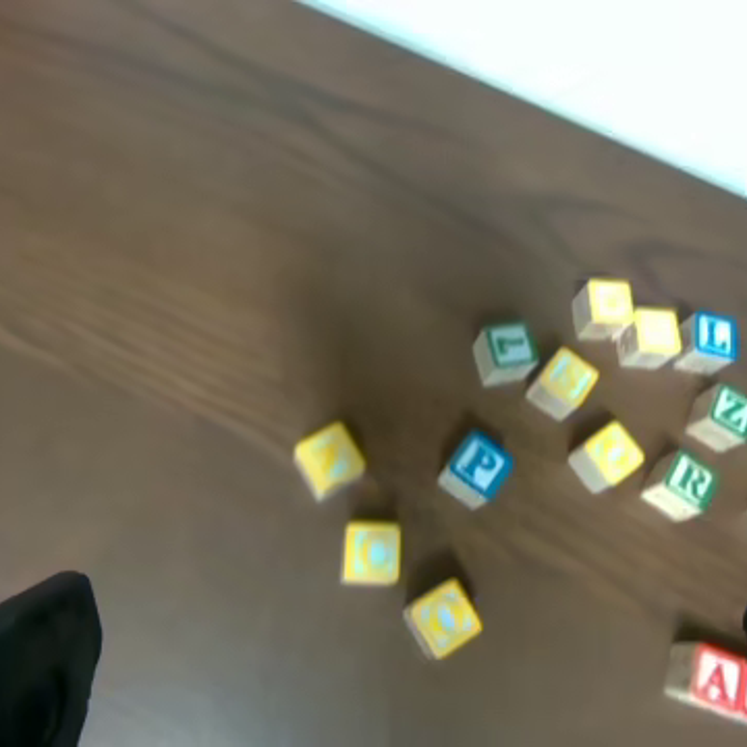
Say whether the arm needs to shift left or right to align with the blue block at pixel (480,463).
right
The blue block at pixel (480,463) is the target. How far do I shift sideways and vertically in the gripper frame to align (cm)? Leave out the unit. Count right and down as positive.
3.7, 14.8
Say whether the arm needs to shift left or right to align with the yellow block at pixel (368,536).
left
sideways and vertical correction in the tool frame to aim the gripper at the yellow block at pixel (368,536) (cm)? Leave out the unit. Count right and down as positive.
-2.7, 16.9
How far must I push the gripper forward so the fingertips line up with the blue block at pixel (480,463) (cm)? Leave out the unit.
26.0
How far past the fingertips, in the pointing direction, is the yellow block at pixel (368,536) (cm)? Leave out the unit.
22.0
